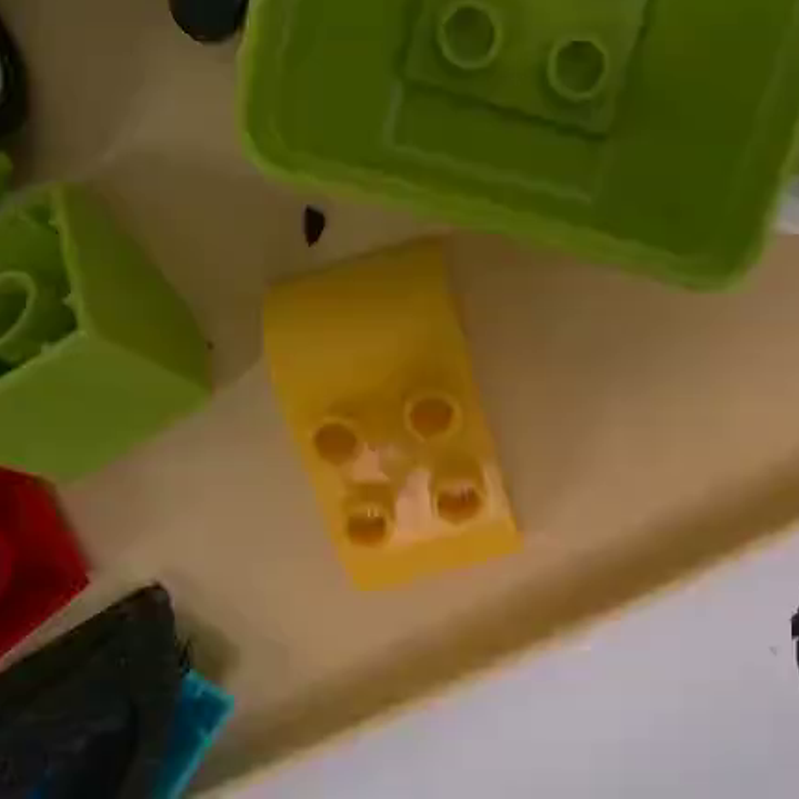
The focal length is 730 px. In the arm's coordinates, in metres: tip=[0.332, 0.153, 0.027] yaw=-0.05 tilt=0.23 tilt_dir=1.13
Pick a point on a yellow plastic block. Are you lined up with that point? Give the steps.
Yellow plastic block: at (396, 419)
Going straight down, the gripper lands at: (473, 510)
Gap right in the image ≈ -0.013 m
Gap up in the image ≈ 0.017 m
Image right, in the arm's axes = (cos(yaw), sin(yaw)) = (cos(-0.05), sin(-0.05)) = (0.999, -0.050)
Image up, in the arm's axes = (-sin(yaw), cos(yaw)) = (0.050, 0.999)
Move = gap right * image right + gap up * image up = -0.013 * (0.999, -0.050) + 0.017 * (0.050, 0.999) = (-0.012, 0.018) m
Goal = tip + move = (0.332, 0.153) + (-0.012, 0.018) = (0.320, 0.171) m
Length of the move = sqrt((-0.012)^2 + 0.018^2) = 0.022 m
Lined up (within 0.02 m)? 0.022 >= 0.02, so no
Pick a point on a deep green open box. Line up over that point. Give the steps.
Deep green open box: at (565, 75)
Going straight down, the gripper lands at: (473, 510)
Gap right in the image ≈ 0.013 m
Gap up in the image ≈ 0.071 m
Image right, in the arm's axes = (cos(yaw), sin(yaw)) = (cos(-0.05), sin(-0.05)) = (0.999, -0.050)
Image up, in the arm's axes = (-sin(yaw), cos(yaw)) = (0.050, 0.999)
Move = gap right * image right + gap up * image up = 0.013 * (0.999, -0.050) + 0.071 * (0.050, 0.999) = (0.017, 0.070) m
Goal = tip + move = (0.332, 0.153) + (0.017, 0.070) = (0.349, 0.223) m
Length of the move = sqrt(0.017^2 + 0.070^2) = 0.072 m
Lined up already (within 0.02 m)? 0.072 >= 0.02, so no
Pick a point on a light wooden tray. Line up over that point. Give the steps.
Light wooden tray: at (679, 411)
Going straight down, the gripper lands at: (473, 510)
Gap right in the image ≈ 0.044 m
Gap up in the image ≈ 0.010 m
Image right, in the arm's axes = (cos(yaw), sin(yaw)) = (cos(-0.05), sin(-0.05)) = (0.999, -0.050)
Image up, in the arm's axes = (-sin(yaw), cos(yaw)) = (0.050, 0.999)
Move = gap right * image right + gap up * image up = 0.044 * (0.999, -0.050) + 0.010 * (0.050, 0.999) = (0.044, 0.008) m
Goal = tip + move = (0.332, 0.153) + (0.044, 0.008) = (0.376, 0.161) m
Length of the move = sqrt(0.044^2 + 0.008^2) = 0.045 m
Lined up already (within 0.02 m)? 0.045 >= 0.02, so no
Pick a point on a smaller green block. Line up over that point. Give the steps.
Smaller green block: at (91, 326)
Going straight down, the gripper lands at: (473, 510)
Gap right in the image ≈ -0.054 m
Gap up in the image ≈ 0.036 m
Image right, in the arm's axes = (cos(yaw), sin(yaw)) = (cos(-0.05), sin(-0.05)) = (0.999, -0.050)
Image up, in the arm's axes = (-sin(yaw), cos(yaw)) = (0.050, 0.999)
Move = gap right * image right + gap up * image up = -0.054 * (0.999, -0.050) + 0.036 * (0.050, 0.999) = (-0.052, 0.039) m
Goal = tip + move = (0.332, 0.153) + (-0.052, 0.039) = (0.280, 0.192) m
Length of the move = sqrt((-0.052)^2 + 0.039^2) = 0.065 m
Lined up already (within 0.02 m)? 0.065 >= 0.02, so no
